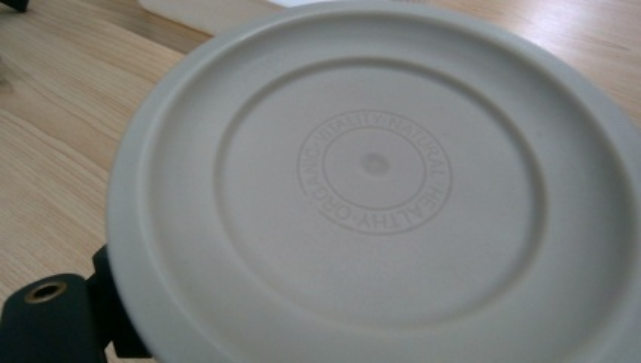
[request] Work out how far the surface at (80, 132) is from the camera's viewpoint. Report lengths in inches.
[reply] 7.7in.
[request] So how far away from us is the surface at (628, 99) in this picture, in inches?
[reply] 8.6in.
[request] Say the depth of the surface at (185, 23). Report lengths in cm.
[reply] 25.1cm.
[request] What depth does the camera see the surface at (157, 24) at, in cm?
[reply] 26.6cm.
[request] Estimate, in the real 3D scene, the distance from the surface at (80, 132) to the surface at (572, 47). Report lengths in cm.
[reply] 35.2cm.
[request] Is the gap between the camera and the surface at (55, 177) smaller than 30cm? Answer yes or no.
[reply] Yes.
